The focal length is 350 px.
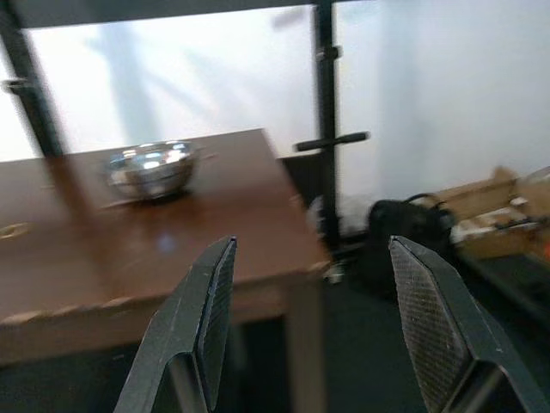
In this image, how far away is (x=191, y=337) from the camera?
0.069m

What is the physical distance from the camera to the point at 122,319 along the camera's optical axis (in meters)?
0.326

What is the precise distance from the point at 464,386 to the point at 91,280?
372 mm

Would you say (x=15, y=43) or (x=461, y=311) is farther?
(x=15, y=43)

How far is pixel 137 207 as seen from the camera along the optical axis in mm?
514

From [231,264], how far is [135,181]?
44.1 cm

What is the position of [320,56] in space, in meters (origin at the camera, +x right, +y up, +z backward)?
(0.124, 0.396, -0.952)

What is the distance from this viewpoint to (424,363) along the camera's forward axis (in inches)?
3.29

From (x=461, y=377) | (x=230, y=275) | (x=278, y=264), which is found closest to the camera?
(x=461, y=377)

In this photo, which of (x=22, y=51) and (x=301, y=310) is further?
(x=22, y=51)

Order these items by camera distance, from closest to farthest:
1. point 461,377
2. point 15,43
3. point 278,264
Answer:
point 461,377 → point 278,264 → point 15,43

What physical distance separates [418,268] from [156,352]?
6.4 centimetres

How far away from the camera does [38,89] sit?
0.906m

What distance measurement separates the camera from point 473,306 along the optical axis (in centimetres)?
7.3

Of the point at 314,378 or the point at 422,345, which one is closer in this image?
the point at 422,345

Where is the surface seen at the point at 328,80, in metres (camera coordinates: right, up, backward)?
(0.148, 0.335, -0.967)

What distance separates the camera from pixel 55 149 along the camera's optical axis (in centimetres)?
95.6

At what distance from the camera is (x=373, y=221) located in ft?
3.705

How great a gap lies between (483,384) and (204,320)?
56 millimetres

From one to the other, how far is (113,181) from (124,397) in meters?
0.494

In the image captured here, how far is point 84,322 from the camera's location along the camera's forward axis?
32.3 cm

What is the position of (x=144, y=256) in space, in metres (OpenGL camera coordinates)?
(-0.147, -0.063, -0.391)
